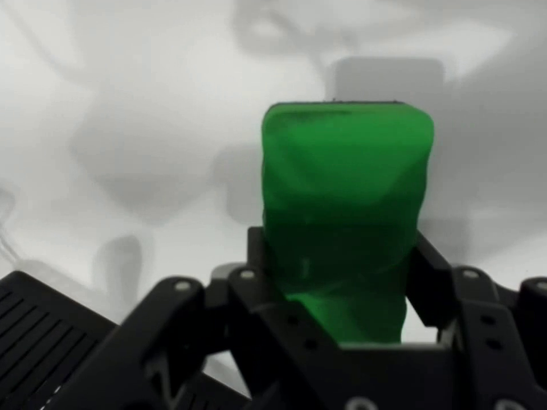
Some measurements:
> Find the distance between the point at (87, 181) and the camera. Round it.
Its depth is about 11 inches.
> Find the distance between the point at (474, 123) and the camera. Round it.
Its depth is about 9 inches.
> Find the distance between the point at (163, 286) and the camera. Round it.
Its depth is about 5 inches.
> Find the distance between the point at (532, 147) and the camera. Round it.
Its depth is about 9 inches.
